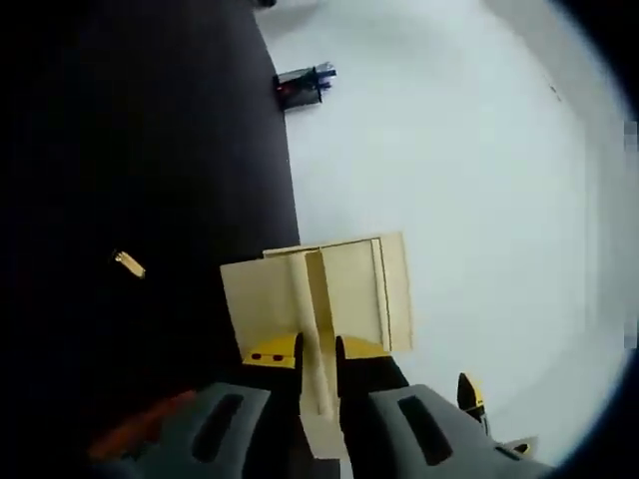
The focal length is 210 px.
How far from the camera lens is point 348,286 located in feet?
0.687

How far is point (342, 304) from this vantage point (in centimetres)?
21.0

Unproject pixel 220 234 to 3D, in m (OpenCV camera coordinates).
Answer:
(-0.072, -0.004, 0.136)

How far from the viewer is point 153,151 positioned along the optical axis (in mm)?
71

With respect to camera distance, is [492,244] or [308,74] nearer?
[308,74]

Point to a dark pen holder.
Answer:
(305, 86)

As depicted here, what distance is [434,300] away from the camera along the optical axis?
0.416m

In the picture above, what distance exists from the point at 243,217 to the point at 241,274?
0.239 ft

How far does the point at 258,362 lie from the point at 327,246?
0.146 m

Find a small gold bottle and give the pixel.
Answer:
[128, 263]

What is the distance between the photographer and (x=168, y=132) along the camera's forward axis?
81 mm

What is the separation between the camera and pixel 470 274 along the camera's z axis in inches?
16.16

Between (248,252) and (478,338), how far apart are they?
0.580m

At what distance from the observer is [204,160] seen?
12.0 centimetres

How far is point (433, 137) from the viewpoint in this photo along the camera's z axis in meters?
0.433

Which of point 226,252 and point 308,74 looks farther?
point 308,74

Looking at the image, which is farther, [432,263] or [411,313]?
[432,263]

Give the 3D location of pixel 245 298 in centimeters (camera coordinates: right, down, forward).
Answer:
(-5.0, 3.7, 12.4)

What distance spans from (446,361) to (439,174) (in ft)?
1.538
